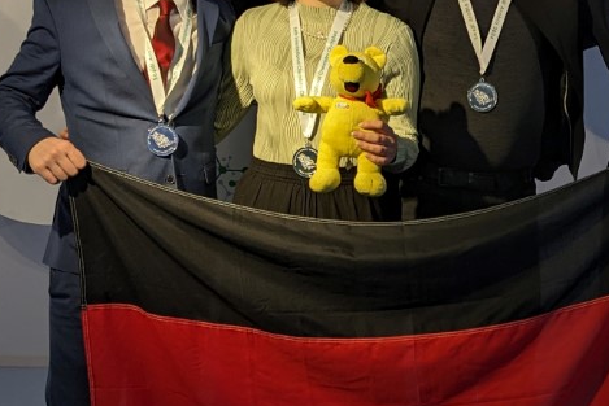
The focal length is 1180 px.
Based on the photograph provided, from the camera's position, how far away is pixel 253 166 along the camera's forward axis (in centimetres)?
261

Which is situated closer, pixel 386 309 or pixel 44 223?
pixel 386 309

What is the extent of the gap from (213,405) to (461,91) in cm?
89

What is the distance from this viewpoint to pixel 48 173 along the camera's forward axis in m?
2.42

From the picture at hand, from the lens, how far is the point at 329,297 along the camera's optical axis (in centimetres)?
241

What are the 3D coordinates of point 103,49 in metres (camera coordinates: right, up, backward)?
(-0.43, 0.32, -2.52)

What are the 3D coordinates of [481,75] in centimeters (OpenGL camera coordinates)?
(40, 29, -265)

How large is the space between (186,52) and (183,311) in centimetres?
56

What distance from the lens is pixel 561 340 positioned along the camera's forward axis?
8.05ft

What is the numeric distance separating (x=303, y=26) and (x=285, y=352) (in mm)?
703

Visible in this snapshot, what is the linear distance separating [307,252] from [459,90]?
0.56 m

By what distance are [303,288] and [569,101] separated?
2.71 feet

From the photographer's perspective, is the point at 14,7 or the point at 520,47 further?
the point at 14,7

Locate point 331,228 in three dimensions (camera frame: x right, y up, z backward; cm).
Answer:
(6, -5, -240)

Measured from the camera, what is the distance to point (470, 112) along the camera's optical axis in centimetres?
266

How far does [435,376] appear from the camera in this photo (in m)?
2.43

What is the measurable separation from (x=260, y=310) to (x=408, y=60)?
2.10 feet

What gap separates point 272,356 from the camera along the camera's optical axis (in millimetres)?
2423

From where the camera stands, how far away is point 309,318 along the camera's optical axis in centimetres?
241

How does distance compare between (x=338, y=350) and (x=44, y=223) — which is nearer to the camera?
(x=338, y=350)

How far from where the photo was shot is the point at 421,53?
8.85 ft
